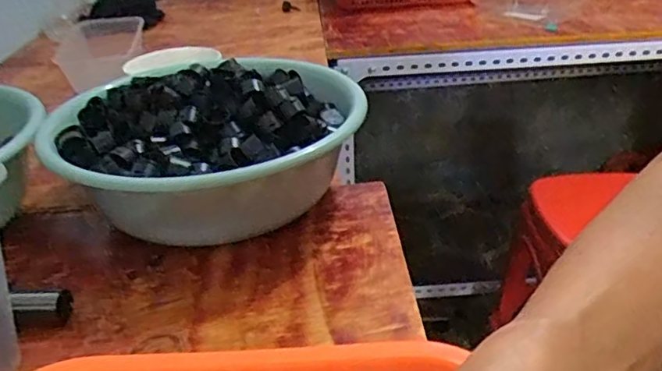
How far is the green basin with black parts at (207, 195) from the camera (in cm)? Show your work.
Endpoints: (35, 151), (367, 97)
Actual size ≈ 32.3 cm
Size in pixels = √((367 − 35)² + (151 − 97)²) = 336 px
Focal length ≈ 580 px
Depth = focal length × actual size / size in pixels = 580 × 32.3 / 336 = 55.8 cm
